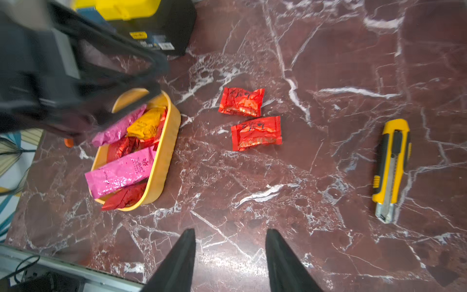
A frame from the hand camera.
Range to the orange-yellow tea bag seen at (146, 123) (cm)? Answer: Approx. 36.7cm
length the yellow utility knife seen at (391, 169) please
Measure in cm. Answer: Approx. 15.5cm
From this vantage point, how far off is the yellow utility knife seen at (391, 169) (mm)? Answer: Approx. 257mm
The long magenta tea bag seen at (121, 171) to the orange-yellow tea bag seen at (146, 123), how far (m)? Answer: Approx. 0.107m
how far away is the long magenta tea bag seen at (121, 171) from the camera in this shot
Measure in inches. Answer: Approx. 13.1in
